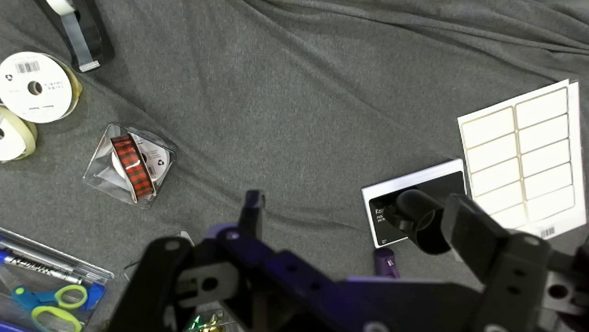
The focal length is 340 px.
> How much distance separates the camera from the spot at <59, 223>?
56.1 centimetres
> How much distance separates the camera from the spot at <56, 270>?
56.1 centimetres
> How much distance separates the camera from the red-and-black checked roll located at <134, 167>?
43.4 centimetres
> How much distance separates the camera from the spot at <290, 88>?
55.2 centimetres
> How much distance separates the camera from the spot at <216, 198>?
58.5 centimetres
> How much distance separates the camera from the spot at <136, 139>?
51.6 centimetres
